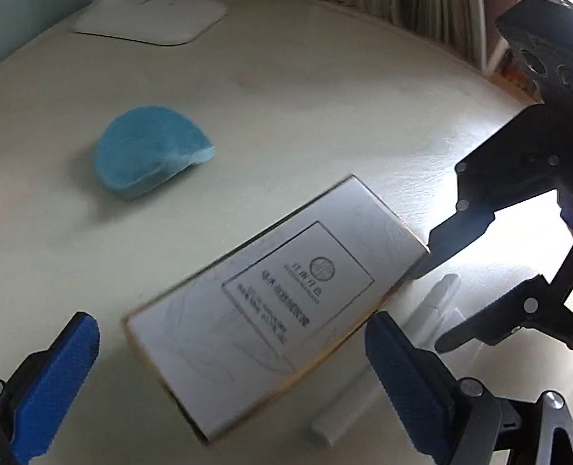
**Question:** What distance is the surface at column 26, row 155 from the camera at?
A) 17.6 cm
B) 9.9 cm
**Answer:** A)

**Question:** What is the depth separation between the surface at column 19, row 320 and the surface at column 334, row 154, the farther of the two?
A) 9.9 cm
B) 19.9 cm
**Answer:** A)

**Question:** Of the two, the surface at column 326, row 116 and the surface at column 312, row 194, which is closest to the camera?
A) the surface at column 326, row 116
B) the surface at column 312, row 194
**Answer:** B)

